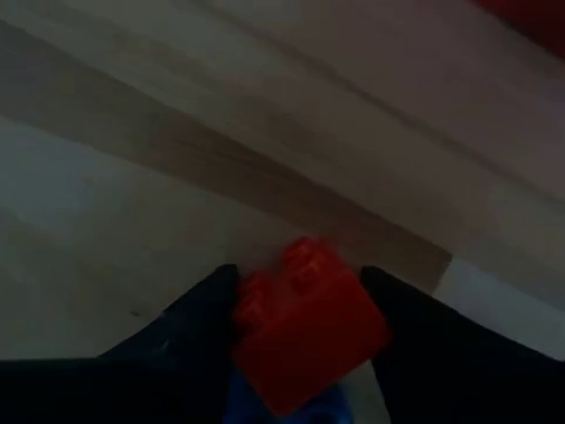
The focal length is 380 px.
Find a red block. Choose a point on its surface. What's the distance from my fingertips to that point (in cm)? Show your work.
Where the fingertips would meet: at (304, 278), depth ~ 10.9 cm
Red block: at (306, 320), depth ~ 7.6 cm
Ahead = object depth - fingertip depth = 7.6 - 10.9 = -3.3 cm
Right of the fingertips ~ -0.3 cm
Down from the fingertips ~ 0.3 cm
Straight-line distance = sqrt(ahead**2 + right**2 + down**2) = sqrt((-3.3)**2 + (-0.3)**2 + 0.3**2) = 3.3 cm
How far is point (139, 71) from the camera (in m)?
0.10
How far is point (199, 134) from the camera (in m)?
0.10
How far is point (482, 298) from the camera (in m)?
0.11
